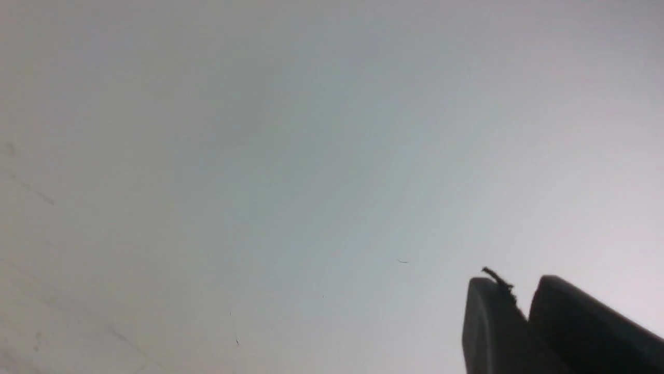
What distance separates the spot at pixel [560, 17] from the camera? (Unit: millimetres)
The spot at pixel [560, 17] sits about 398 millimetres away.

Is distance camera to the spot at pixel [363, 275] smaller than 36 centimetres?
No

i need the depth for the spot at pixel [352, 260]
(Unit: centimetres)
48.1 centimetres or so.

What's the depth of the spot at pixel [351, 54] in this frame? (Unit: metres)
Roughly 0.422 metres from the viewpoint.

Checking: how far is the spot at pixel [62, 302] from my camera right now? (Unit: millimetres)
About 524 millimetres from the camera.

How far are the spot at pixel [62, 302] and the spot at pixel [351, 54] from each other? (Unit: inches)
It comes to 16.3 inches.

